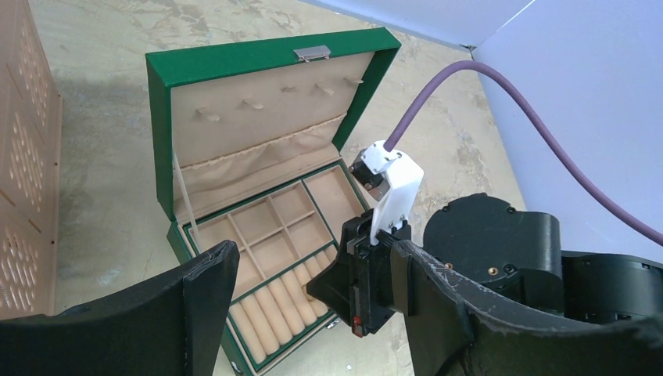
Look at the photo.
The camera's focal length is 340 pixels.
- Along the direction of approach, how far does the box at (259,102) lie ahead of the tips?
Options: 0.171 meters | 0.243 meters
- 0.171 meters
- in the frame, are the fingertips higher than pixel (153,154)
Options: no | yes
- no
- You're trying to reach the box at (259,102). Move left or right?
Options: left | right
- left
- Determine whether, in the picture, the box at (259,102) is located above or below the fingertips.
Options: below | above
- above
